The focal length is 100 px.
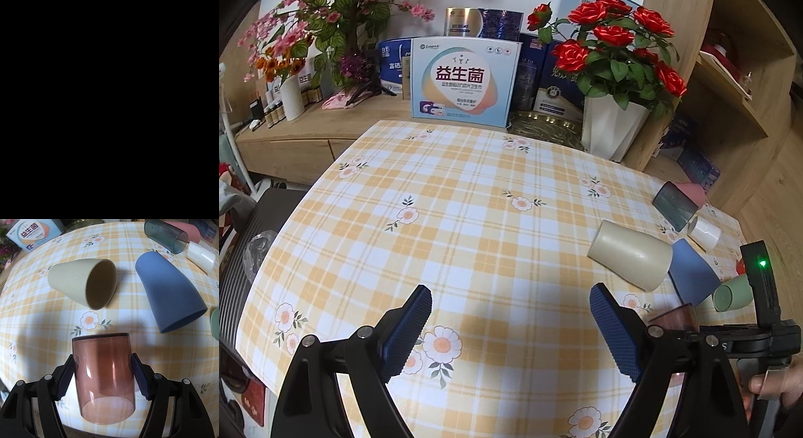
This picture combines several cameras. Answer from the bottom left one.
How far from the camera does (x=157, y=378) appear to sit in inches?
2.73

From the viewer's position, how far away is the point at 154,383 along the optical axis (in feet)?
0.221

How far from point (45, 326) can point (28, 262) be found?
34.5 cm

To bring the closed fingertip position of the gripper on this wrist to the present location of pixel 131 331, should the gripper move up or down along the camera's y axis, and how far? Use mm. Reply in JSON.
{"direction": "up", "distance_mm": 35}

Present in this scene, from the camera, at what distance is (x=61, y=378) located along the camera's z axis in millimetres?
70

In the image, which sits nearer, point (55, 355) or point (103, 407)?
point (103, 407)

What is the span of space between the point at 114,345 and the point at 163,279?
0.088 meters

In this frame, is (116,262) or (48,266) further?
(48,266)

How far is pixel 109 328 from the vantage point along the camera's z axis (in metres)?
0.154

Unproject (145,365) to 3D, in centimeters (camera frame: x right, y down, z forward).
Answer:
(3.3, 3.4, 8.8)

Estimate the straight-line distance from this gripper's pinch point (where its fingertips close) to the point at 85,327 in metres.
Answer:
0.061

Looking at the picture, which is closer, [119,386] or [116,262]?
[119,386]

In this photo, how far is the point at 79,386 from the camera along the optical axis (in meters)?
0.089

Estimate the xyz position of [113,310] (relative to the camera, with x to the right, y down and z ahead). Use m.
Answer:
(0.006, -0.028, 0.158)

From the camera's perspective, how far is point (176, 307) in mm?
82

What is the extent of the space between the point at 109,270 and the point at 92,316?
0.252 feet

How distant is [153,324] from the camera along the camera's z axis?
0.472 ft

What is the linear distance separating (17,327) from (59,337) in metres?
0.167

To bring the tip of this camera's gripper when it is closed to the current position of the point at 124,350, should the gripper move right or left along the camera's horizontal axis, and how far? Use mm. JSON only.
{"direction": "right", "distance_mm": 21}

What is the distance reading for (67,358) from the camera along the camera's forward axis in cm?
15.9

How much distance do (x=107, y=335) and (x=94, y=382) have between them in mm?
43

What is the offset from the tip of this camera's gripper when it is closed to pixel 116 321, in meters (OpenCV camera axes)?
(0.018, -0.051, 0.027)

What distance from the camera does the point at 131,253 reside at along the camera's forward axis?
174 millimetres

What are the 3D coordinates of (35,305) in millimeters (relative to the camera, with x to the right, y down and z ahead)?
(-171, -55, 195)

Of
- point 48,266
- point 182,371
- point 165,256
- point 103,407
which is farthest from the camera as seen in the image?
point 48,266

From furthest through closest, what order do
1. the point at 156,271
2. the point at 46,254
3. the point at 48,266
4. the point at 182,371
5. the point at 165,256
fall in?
the point at 46,254 > the point at 48,266 > the point at 165,256 > the point at 182,371 > the point at 156,271

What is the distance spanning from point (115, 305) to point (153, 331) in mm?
70
